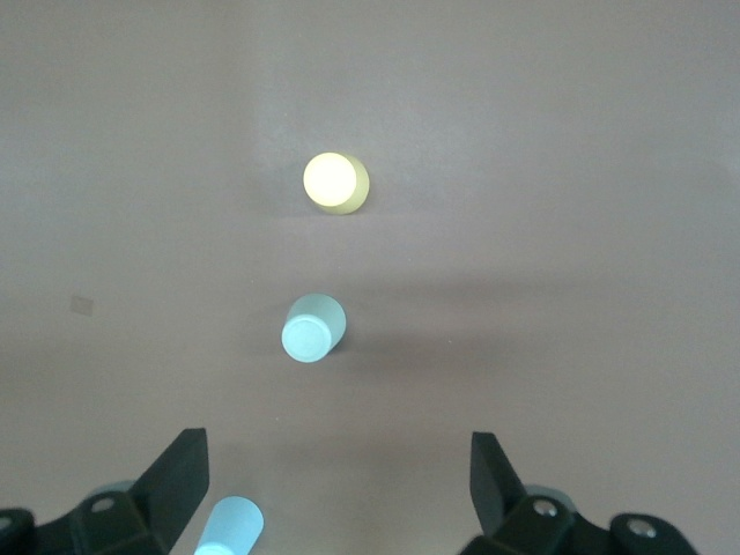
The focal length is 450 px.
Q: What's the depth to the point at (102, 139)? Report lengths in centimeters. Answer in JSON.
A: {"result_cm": 56.0}
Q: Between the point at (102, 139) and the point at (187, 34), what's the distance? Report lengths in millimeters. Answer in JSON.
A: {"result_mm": 170}
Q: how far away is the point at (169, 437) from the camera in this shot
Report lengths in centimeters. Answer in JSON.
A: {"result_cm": 61.6}
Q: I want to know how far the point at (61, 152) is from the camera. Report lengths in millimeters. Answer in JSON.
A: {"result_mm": 564}
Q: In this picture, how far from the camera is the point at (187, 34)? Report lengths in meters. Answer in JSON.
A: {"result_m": 0.537}
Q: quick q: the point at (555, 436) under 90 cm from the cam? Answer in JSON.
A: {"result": true}
